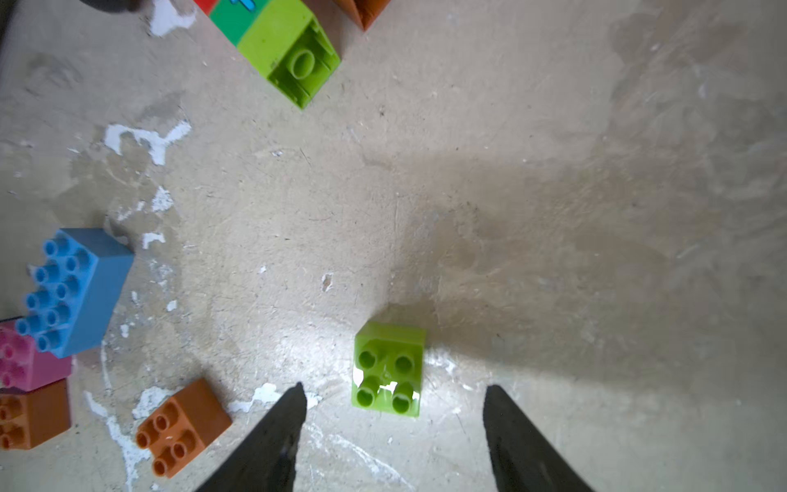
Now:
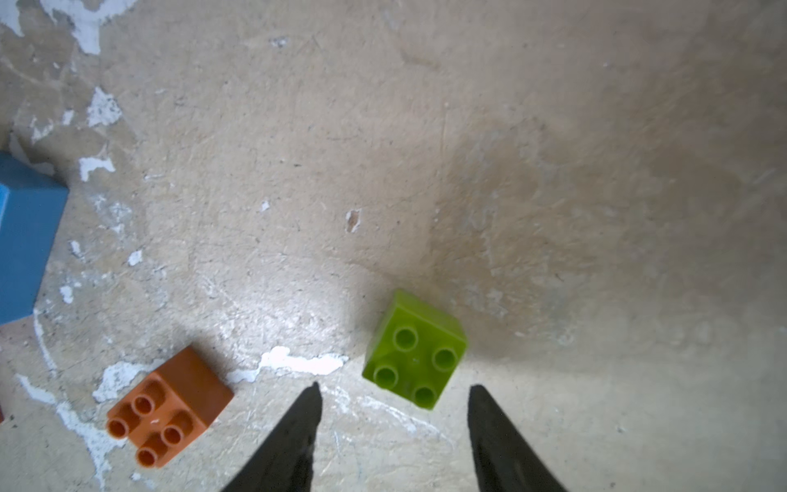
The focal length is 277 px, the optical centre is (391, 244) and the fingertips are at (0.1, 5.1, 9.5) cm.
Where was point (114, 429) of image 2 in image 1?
[140, 441]
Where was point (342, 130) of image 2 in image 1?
[320, 214]
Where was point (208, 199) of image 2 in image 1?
[224, 263]
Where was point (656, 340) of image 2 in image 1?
[602, 403]
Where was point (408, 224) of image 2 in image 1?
[370, 286]
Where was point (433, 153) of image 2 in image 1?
[388, 230]
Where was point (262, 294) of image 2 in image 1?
[258, 338]
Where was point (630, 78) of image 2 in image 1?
[547, 170]
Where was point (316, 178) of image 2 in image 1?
[300, 249]
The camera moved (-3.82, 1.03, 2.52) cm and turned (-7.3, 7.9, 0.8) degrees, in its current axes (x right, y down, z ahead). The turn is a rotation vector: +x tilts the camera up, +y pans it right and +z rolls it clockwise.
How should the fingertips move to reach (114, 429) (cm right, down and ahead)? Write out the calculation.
Match in image 1: (140, 441)
Lens distortion: small, but non-square pixels can throw off triangulation
Estimated depth ≈ 11.4 cm
Right of the camera ≈ -11.4 cm
Down from the camera ≈ 7.1 cm
From the fingertips = (right, down, depth) - fingertips = (-11.4, 7.1, 11.4) - (0.1, 5.1, 9.5) = (-11.5, 2.0, 1.9) cm
Is that point where the fingertips would close? no
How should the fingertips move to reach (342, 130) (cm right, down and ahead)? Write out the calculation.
Match in image 1: (320, 214)
Lens distortion: small
Without the rotation = (320, 214) rotated by (7.3, -7.9, -0.8) degrees = (275, 177)
Parallax in x = 275 - 342 = -67 px
Pixels from centre = 275 - 391 = -116 px
Depth = (focal length · move right - pixels from centre · move ahead) / parallax = (277 · (-3.82) - (-116) · 2.52) / (-67) = (-1058.14 - (-292.32)) / (-67) = -765.82 / (-67) = 11.4 cm
Right of the camera ≈ -2.0 cm
Down from the camera ≈ -4.4 cm
From the fingertips = (right, down, depth) - fingertips = (-2.0, -4.4, 11.4) - (0.1, 5.1, 9.5) = (-2.1, -9.5, 1.9) cm
Is that point where the fingertips would close? no
